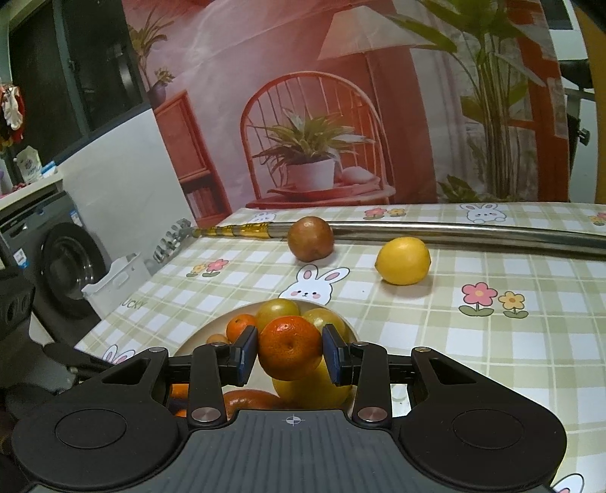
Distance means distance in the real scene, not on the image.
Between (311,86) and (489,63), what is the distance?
1.477 ft

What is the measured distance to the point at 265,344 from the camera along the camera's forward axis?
13.5 centimetres

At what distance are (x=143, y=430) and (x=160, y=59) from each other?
1055mm

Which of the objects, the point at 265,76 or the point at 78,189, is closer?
the point at 265,76

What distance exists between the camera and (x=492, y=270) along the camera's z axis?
274 mm

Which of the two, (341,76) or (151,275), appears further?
(151,275)

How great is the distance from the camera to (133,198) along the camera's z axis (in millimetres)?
1331

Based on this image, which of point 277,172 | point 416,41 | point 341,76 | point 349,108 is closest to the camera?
point 416,41

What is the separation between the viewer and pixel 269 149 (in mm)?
768

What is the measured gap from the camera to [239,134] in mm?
771

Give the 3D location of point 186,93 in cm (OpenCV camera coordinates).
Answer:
(-33.4, -54.6, 74.4)

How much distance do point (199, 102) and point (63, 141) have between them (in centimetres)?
121.3

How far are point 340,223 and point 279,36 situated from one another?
54.1 centimetres

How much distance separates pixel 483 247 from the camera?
314 millimetres

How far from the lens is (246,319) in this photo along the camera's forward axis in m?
0.288

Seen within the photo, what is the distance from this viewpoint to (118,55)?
4.663ft

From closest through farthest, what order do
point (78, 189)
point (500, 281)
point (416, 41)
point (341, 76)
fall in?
point (500, 281), point (416, 41), point (341, 76), point (78, 189)

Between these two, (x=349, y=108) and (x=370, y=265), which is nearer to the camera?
(x=370, y=265)

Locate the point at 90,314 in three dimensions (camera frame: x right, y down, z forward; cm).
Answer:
(-94.3, 23.4, 107.8)

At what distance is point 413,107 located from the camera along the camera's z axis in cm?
54.3

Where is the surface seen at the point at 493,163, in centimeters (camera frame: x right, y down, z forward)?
(48.7, -24.2, 51.9)

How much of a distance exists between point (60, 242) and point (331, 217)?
1.374 metres

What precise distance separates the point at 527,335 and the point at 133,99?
239.7 centimetres
